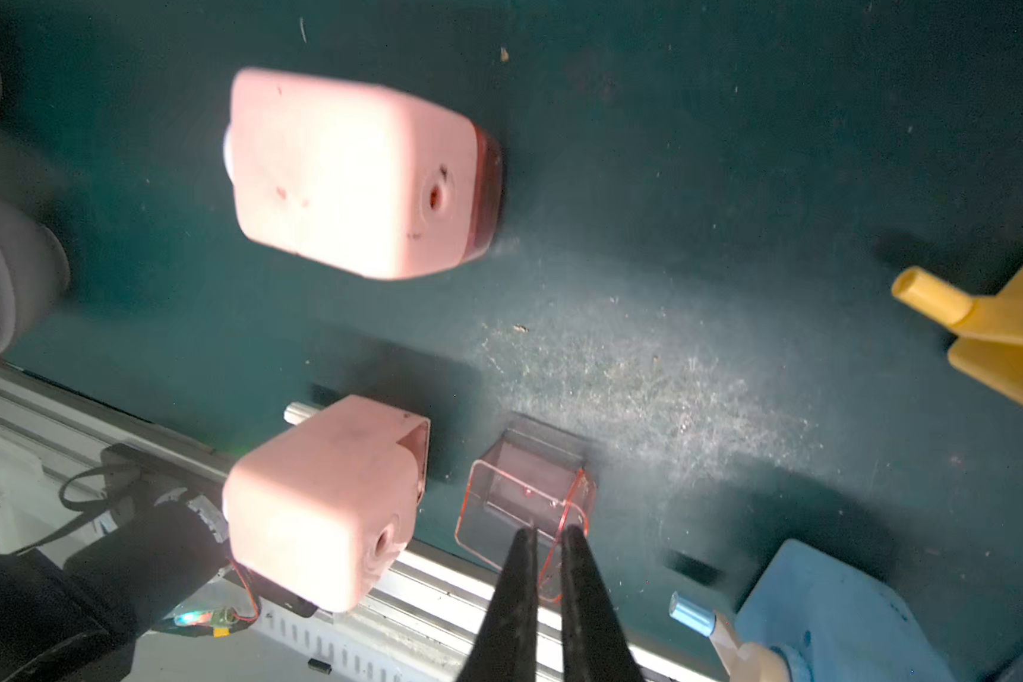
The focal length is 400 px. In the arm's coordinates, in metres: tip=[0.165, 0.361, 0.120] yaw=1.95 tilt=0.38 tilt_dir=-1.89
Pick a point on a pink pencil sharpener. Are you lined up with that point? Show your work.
Pink pencil sharpener: pixel (365, 175)
Where the gripper would land: (600, 389)
Gap right in the image ≈ -0.061 m
Gap up in the image ≈ 0.086 m
Image right, in the arm's axes = (cos(yaw), sin(yaw)) = (cos(1.95), sin(1.95)) = (-0.370, 0.929)
Image up, in the arm's axes = (-sin(yaw), cos(yaw)) = (-0.929, -0.370)
Move = gap right · image right + gap up · image up = -0.061 · (-0.370, 0.929) + 0.086 · (-0.929, -0.370) = (-0.057, -0.088) m
Goal = tip + move = (0.165, 0.361) + (-0.057, -0.088) = (0.108, 0.273) m
Distance to move = √((-0.057)² + (-0.088)²) = 0.105 m
Lined up (within 0.02 m)? 0.105 ≥ 0.02, so no
